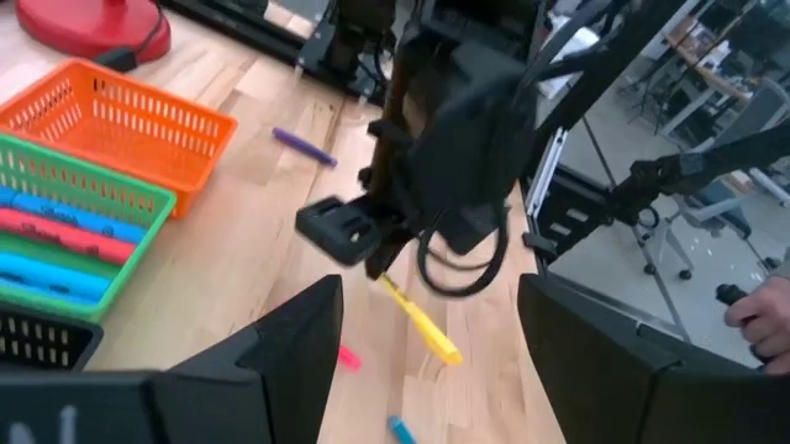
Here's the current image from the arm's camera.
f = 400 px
> Specify the displacement of the fingertips to the pink marker at (349, 359), resolved along the gripper's left-right, up-down and forward-back axes. [cm]
5.4 cm to the left, 17.8 cm down and 19.6 cm forward, gripper frame.
> Is the orange bin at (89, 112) sitting left or right of the fingertips?
Left, that's it.
> In this picture, the blue marker at (114, 228) is left of the gripper or right?
Easy: left.
> vertical offset, wrist-cam image, gripper line to the orange bin
[cm]
I'd say 2.7 cm up.
> What's the range from the camera to the blue marker at (114, 228)? [cm]
Close to 32.2 cm.
> Estimate depth: the orange bin. [cm]
38.9 cm from the camera.
